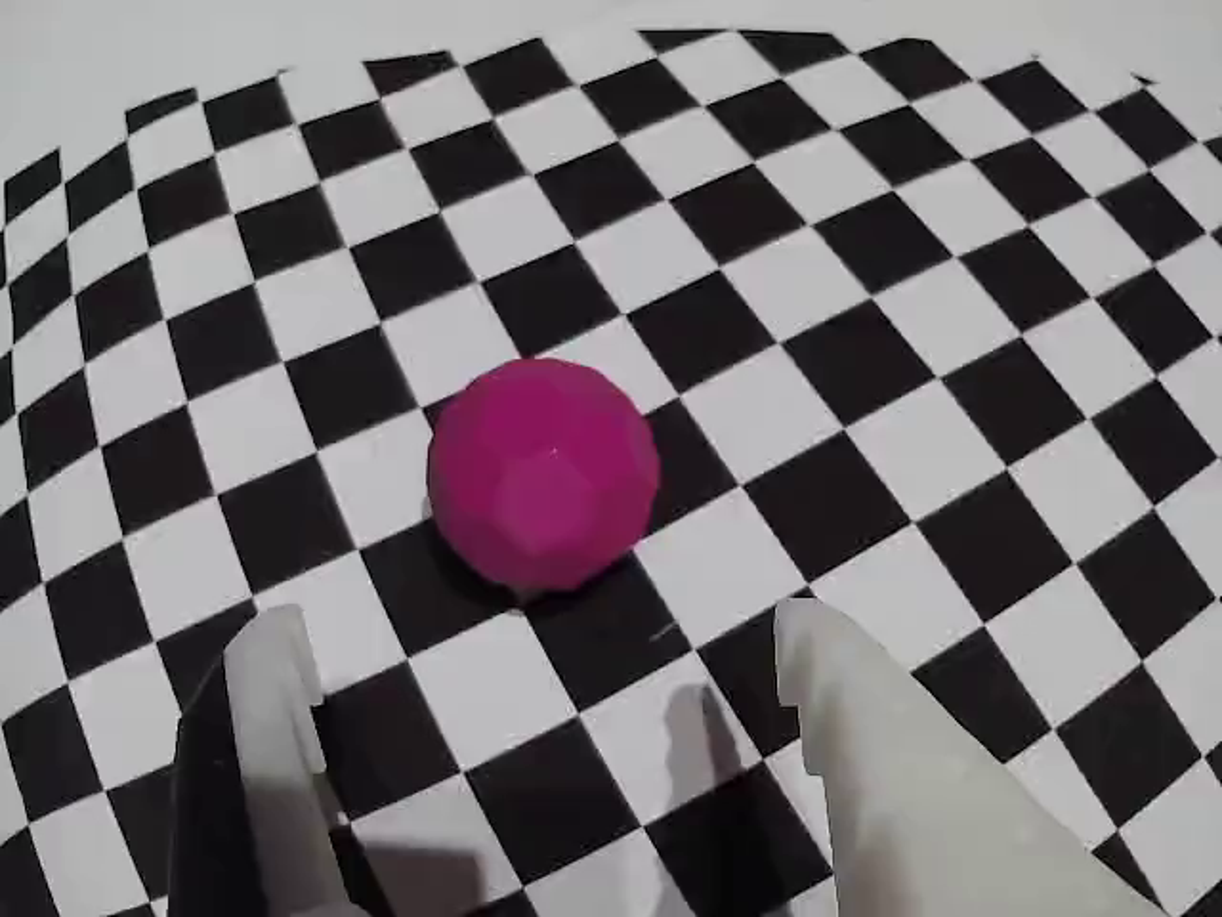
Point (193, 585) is 0 in above the table.
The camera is 6 in above the table.
